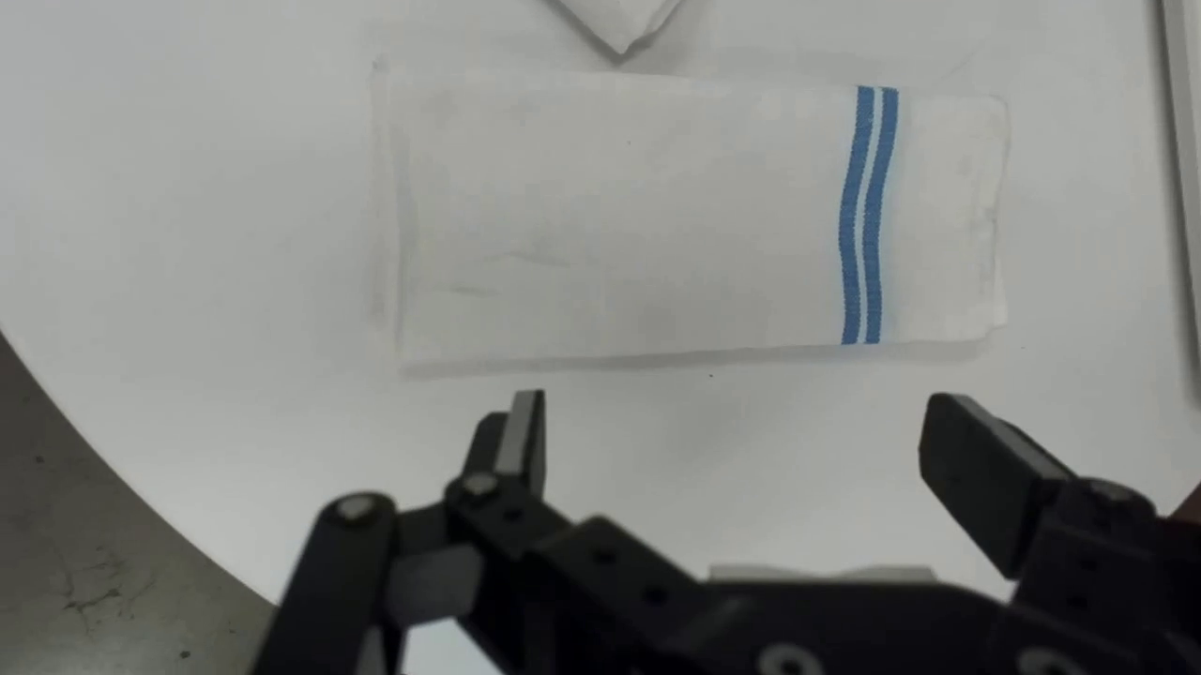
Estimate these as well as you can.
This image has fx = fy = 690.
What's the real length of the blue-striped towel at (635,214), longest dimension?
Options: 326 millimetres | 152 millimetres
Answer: 326 millimetres
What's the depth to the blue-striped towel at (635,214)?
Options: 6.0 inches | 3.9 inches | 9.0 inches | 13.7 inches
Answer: 13.7 inches
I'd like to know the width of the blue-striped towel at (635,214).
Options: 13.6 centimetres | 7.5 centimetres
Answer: 13.6 centimetres
